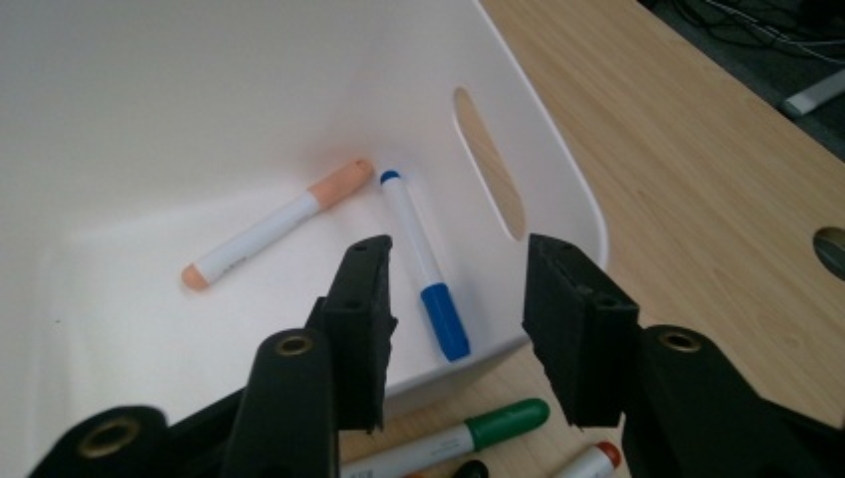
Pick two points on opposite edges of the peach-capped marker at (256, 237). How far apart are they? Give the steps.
True size ≈ 13.2 cm
Opposite edges: (186, 283), (370, 163)
Size in pixels = √((370 − 186)² + (283 − 163)²) = 220 px
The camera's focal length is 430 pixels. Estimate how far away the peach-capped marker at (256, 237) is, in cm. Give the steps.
Depth = focal length × true size / size in pixels = 430 × 13.2 / 220 = 25.8 cm
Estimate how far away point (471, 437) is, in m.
0.22
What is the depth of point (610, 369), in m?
0.07
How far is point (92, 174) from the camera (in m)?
0.23
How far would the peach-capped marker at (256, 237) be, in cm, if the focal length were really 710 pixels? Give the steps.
Depth = focal length × true size / size in pixels = 710 × 13.2 / 220 = 42.6 cm
